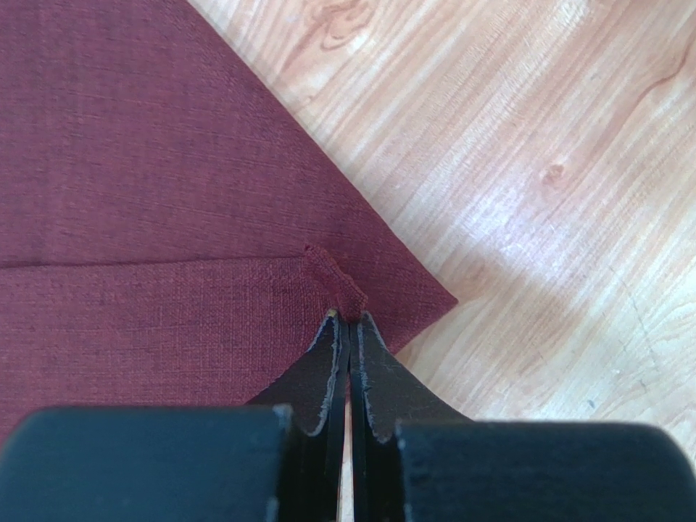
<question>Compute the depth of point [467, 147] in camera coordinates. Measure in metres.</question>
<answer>0.176 m</answer>
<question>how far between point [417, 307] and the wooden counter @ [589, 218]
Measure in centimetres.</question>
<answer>7.2 cm</answer>
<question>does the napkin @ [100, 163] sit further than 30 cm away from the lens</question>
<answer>nope</answer>
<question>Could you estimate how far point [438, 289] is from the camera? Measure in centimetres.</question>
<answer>17.3 cm</answer>
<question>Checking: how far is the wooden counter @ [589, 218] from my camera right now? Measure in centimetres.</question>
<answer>17.3 cm</answer>
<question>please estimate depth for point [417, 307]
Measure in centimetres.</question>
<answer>17.3 cm</answer>
